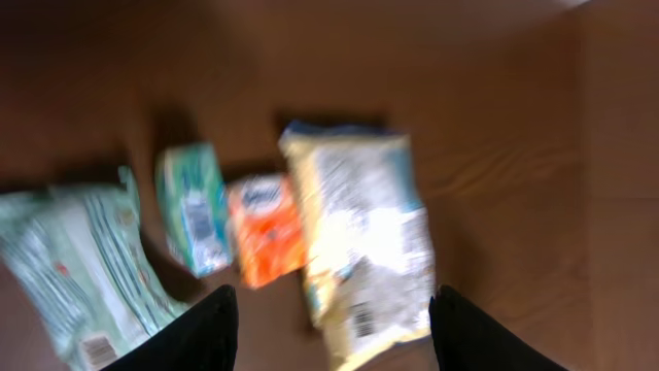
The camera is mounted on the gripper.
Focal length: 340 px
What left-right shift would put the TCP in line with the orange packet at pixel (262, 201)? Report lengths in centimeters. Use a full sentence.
The left/right displacement of the orange packet at pixel (262, 201) relative to the tool tip is 5.1cm to the left.
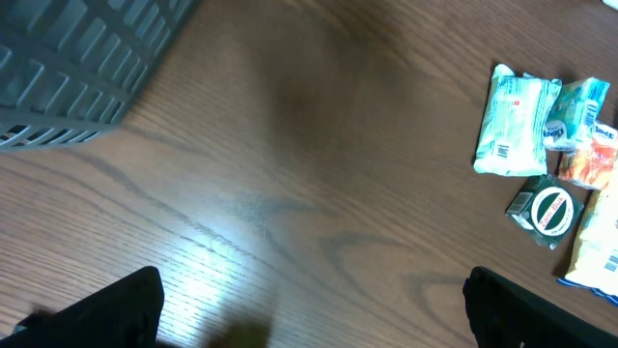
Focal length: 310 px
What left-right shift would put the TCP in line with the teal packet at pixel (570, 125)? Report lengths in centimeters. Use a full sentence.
The left/right displacement of the teal packet at pixel (570, 125) relative to the tool tip is 27.8cm to the right.
